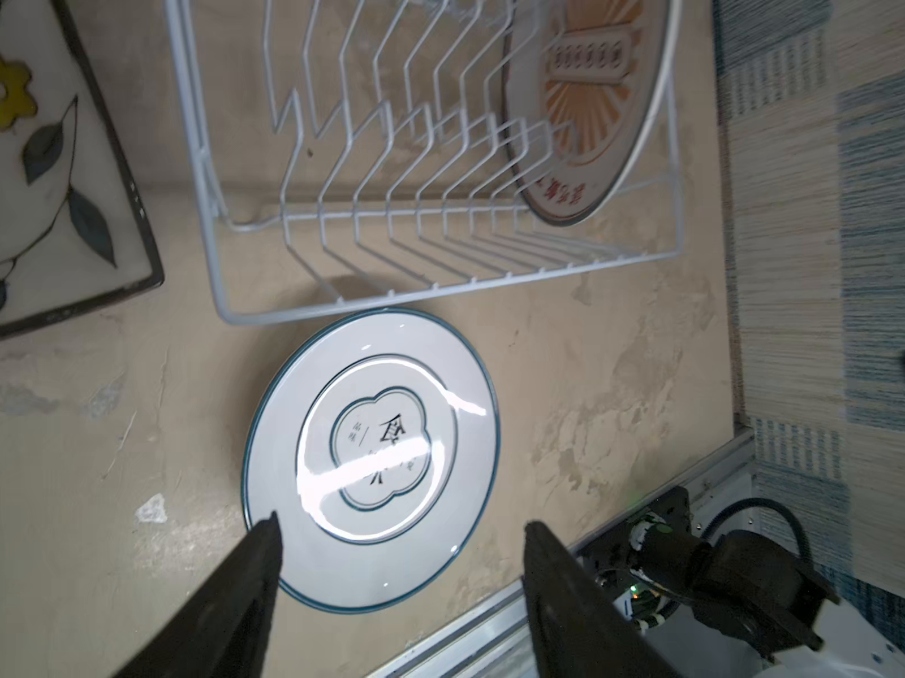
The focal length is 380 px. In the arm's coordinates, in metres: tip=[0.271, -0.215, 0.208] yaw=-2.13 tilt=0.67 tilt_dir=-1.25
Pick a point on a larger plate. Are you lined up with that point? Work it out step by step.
Larger plate: pixel (371, 450)
Spot straight below the gripper: (278, 422)
Gap right in the image ≈ 0.070 m
Gap up in the image ≈ -0.028 m
Image right, in the arm's axes = (cos(yaw), sin(yaw)) = (cos(-2.13), sin(-2.13)) = (-0.531, -0.848)
Image up, in the arm's axes = (-sin(yaw), cos(yaw)) = (0.848, -0.531)
Move = gap right × image right + gap up × image up = 0.070 × (-0.531, -0.848) + (-0.028) × (0.848, -0.531) = (-0.061, -0.044) m
Target = tip + move = (0.271, -0.215) + (-0.061, -0.044) = (0.210, -0.259) m
Distance to move = √((-0.061)² + (-0.044)²) = 0.075 m
Lined up (within 0.02 m)? 0.075 ≥ 0.02, so no
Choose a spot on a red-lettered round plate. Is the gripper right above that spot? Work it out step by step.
Red-lettered round plate: pixel (586, 69)
Spot straight below the gripper: (278, 422)
Gap right in the image ≈ 0.180 m
Gap up in the image ≈ 0.218 m
Image right, in the arm's axes = (cos(yaw), sin(yaw)) = (cos(-2.13), sin(-2.13)) = (-0.531, -0.848)
Image up, in the arm's axes = (-sin(yaw), cos(yaw)) = (0.848, -0.531)
Move = gap right × image right + gap up × image up = 0.180 × (-0.531, -0.848) + 0.218 × (0.848, -0.531) = (0.089, -0.268) m
Target = tip + move = (0.271, -0.215) + (0.089, -0.268) = (0.360, -0.483) m
Distance to move = √(0.089² + (-0.268)²) = 0.282 m
Lined up (within 0.02 m)? 0.282 ≥ 0.02, so no
